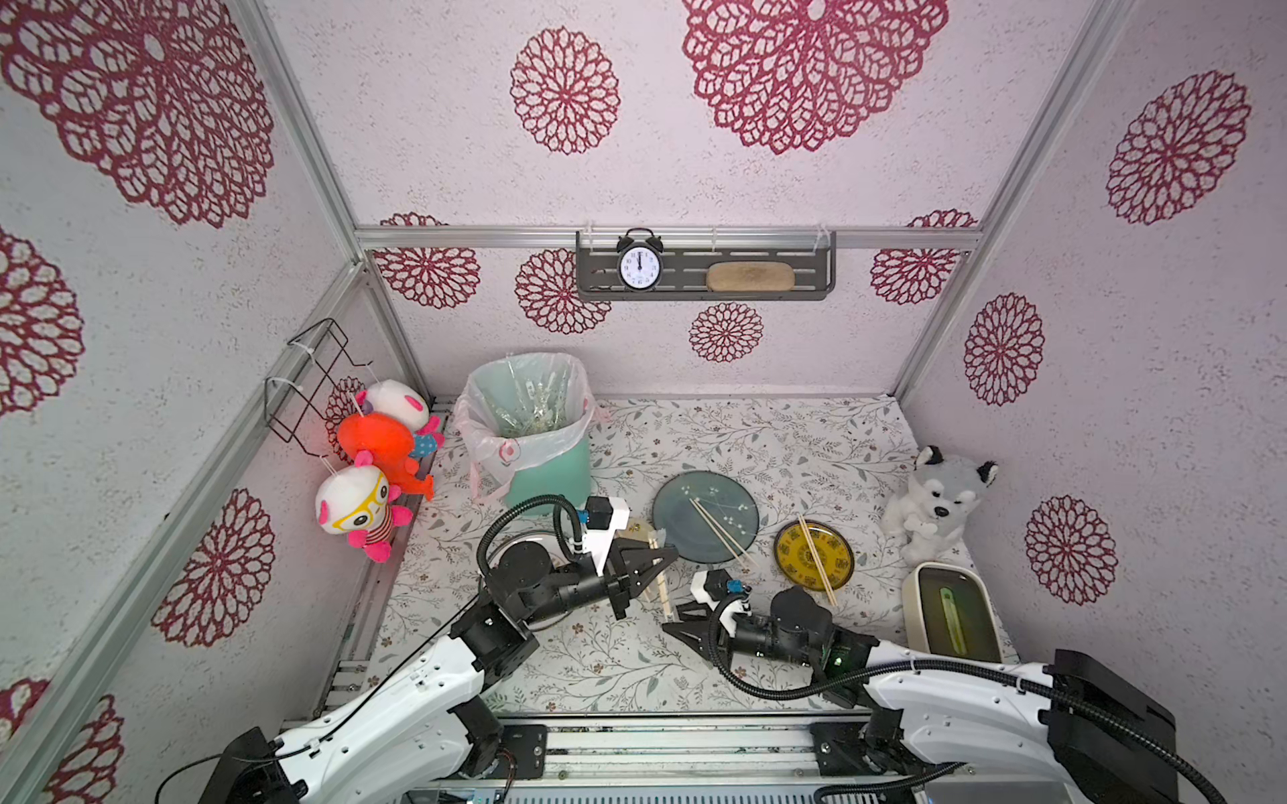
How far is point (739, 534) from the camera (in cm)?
98.1
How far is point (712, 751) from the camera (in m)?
0.770
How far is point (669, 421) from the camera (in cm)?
119.6
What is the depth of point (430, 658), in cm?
52.8
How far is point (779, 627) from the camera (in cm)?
60.9
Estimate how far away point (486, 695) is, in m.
0.799
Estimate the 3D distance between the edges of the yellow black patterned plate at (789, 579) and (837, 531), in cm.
14.2
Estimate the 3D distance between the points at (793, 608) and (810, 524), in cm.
41.9
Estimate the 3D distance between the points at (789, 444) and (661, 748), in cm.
67.8
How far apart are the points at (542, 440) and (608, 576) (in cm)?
30.9
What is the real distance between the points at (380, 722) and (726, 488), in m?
0.740
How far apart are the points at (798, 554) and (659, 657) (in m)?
0.334
